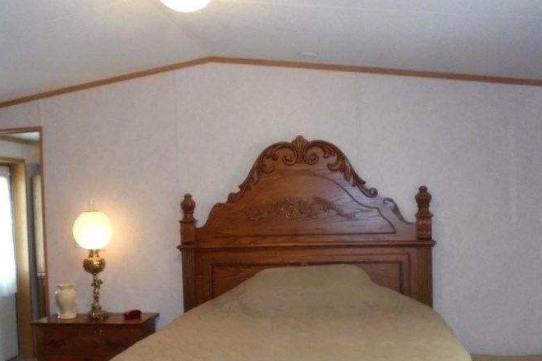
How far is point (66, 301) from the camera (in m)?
4.277
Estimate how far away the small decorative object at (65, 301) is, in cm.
434.7
